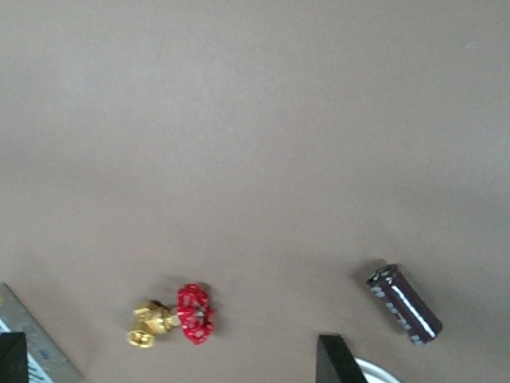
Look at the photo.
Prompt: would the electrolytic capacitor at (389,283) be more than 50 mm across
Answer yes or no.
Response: no

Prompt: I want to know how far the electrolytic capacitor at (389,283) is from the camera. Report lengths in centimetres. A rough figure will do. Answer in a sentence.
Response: The estimated depth of the electrolytic capacitor at (389,283) from the camera is 39 cm.

